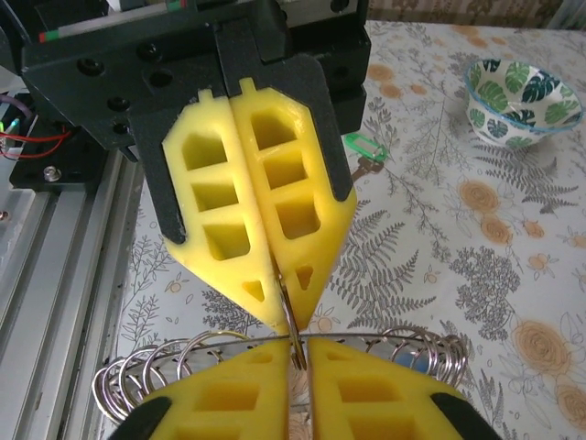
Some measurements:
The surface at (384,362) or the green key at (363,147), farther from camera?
The green key at (363,147)
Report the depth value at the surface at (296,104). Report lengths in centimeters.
9.2cm
